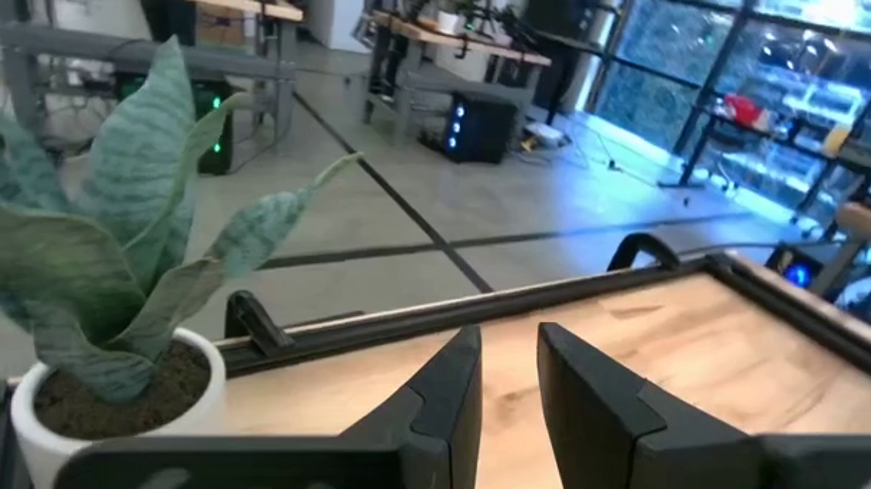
[request] Is the potted plant at pixel 102,331 less than 0.09 meters from where the fingers end? True or false?
[reply] False
